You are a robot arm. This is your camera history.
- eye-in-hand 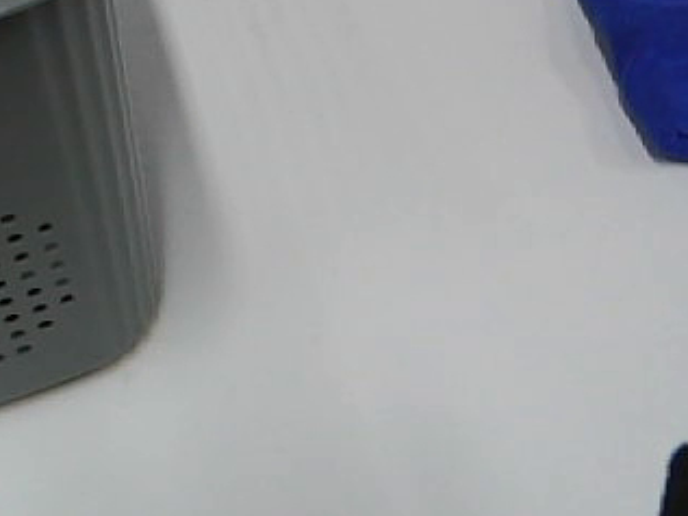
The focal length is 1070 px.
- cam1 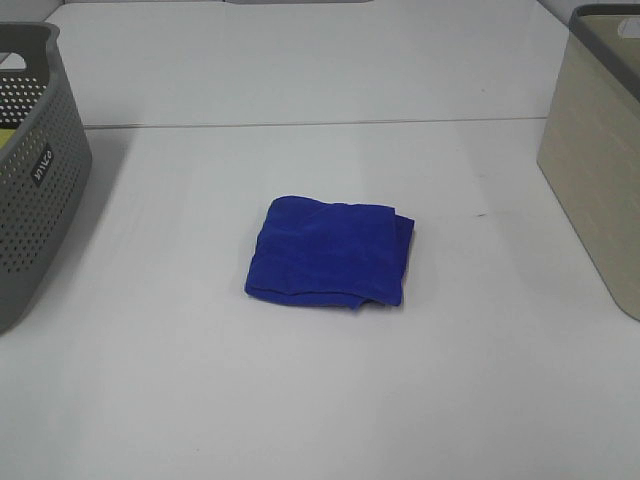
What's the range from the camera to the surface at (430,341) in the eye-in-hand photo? 420 millimetres.
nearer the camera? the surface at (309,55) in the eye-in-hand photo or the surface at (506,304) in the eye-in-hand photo The surface at (506,304) in the eye-in-hand photo.
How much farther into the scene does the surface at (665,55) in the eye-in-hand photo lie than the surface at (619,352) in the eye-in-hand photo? 67 millimetres.
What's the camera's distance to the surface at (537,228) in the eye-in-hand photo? 453 millimetres.
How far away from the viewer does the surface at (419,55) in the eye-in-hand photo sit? 522 millimetres.
